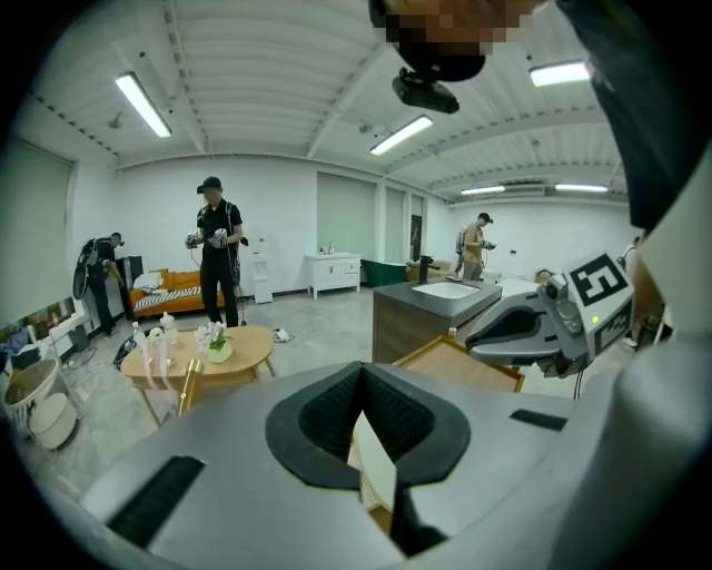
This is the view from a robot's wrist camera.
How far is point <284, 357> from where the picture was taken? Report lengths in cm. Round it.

137 centimetres.

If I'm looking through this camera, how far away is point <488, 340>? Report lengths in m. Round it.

0.17 metres.

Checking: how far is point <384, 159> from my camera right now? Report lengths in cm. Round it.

311 centimetres.

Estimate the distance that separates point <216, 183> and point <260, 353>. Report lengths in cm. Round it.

146 centimetres.

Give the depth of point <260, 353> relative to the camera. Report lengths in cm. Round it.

76 centimetres.

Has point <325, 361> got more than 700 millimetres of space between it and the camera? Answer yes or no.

Yes.

